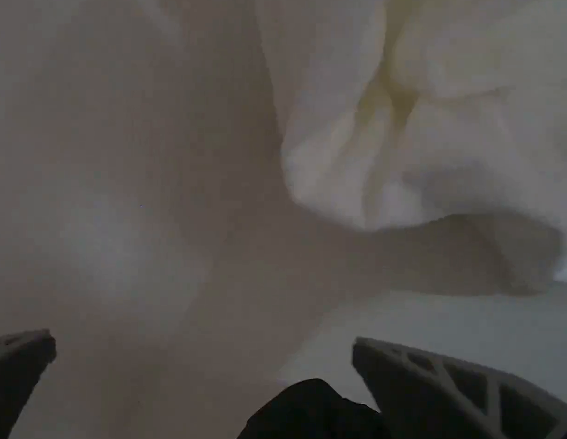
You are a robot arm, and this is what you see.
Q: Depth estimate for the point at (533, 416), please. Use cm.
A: about 7 cm
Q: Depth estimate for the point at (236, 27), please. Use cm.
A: about 49 cm
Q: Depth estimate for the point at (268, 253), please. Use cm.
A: about 45 cm
